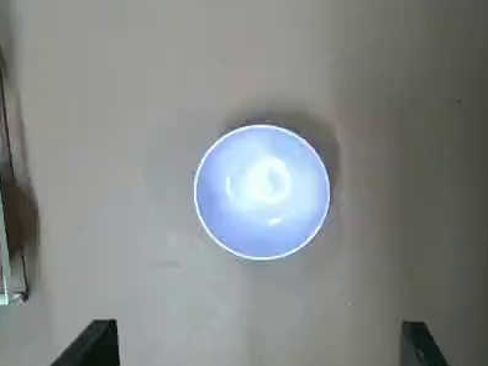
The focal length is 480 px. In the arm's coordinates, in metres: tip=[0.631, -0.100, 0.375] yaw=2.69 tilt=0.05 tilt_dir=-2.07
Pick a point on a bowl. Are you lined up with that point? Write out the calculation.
Bowl: at (262, 179)
Where the gripper would land: (284, 193)
Gap right in the image ~ -0.025 m
Gap up in the image ~ 0.015 m
Image right, in the arm's axes = (cos(yaw), sin(yaw)) = (cos(2.69), sin(2.69)) = (-0.900, 0.436)
Image up, in the arm's axes = (-sin(yaw), cos(yaw)) = (-0.436, -0.900)
Move = gap right * image right + gap up * image up = -0.025 * (-0.900, 0.436) + 0.015 * (-0.436, -0.900) = (0.016, -0.024) m
New position = tip + move = (0.631, -0.100) + (0.016, -0.024) = (0.647, -0.124) m
Distance to move = sqrt(0.016**2 + (-0.024)**2) = 0.029 m
Lined up (within 0.02 m)? 0.029 >= 0.02, so no
